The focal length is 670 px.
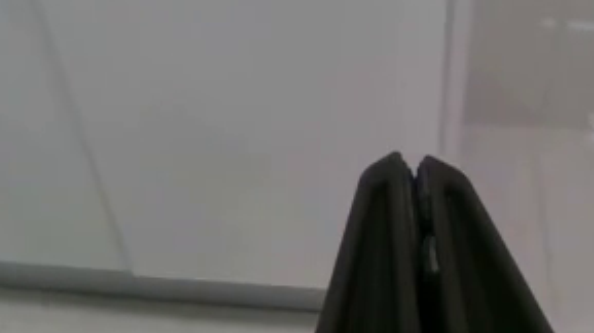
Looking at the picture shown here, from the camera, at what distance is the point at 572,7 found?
45.52 inches

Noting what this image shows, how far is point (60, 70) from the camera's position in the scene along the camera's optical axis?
724 mm

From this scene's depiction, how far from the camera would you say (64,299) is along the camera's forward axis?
1005 mm

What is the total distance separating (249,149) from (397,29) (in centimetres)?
20.7

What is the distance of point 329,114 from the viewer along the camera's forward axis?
25.89 inches

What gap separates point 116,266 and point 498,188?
2.038ft

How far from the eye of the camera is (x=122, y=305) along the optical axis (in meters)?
0.984

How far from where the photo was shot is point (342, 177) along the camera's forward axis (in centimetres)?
71.0

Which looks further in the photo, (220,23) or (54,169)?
(54,169)

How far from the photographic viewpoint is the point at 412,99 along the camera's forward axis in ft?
2.077

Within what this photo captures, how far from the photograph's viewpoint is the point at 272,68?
63.5 cm

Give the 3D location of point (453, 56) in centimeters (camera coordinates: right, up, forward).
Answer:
(14.3, 9.9, 60.2)

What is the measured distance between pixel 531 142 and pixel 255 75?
0.735 metres

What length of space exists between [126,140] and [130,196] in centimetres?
9.2

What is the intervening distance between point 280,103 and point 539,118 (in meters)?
0.811

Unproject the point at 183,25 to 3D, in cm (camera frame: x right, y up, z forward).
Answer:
(-10.0, 12.7, 62.9)

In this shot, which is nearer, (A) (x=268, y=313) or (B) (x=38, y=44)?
(B) (x=38, y=44)

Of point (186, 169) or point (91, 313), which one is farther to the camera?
point (91, 313)

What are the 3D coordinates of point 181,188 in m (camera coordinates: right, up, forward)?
(-0.128, -0.026, 0.779)

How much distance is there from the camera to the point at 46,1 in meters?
0.657

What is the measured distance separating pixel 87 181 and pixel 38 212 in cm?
10.0
